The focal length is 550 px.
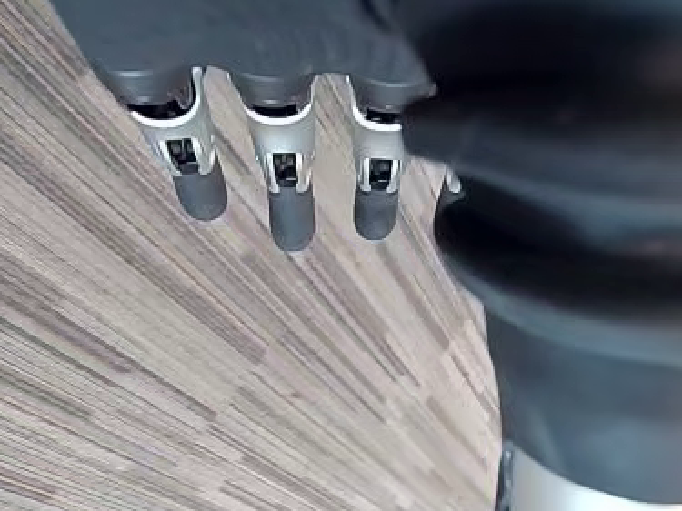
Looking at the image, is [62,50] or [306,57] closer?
[306,57]

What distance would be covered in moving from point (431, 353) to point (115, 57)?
114.2cm

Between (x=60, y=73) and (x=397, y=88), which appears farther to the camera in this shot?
(x=60, y=73)

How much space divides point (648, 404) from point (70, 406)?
716 mm

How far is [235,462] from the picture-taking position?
865mm

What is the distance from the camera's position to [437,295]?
112.0 centimetres

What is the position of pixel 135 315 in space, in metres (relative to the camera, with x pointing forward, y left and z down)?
(0.683, 0.254, 0.077)

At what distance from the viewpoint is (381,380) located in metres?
1.07

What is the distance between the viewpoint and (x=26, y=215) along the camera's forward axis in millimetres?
572

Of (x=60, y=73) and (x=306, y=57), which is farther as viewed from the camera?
(x=60, y=73)

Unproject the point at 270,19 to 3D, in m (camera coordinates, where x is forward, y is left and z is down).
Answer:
(0.070, 0.008, -0.028)

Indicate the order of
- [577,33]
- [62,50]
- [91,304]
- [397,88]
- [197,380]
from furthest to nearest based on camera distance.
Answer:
[197,380] → [91,304] → [62,50] → [397,88] → [577,33]

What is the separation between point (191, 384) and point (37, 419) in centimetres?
19.6

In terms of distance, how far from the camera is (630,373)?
2.52 inches

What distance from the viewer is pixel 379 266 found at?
965mm

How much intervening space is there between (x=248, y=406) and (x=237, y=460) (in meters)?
0.10

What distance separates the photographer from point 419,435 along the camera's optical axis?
123.3 cm

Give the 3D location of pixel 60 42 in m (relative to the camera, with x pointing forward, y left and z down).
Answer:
(0.553, 0.265, -0.200)

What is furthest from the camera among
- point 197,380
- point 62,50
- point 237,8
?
point 197,380

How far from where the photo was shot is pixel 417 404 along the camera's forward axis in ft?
3.90

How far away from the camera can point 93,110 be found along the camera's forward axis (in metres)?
0.59

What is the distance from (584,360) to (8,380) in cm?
67.9

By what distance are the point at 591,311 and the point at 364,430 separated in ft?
3.56
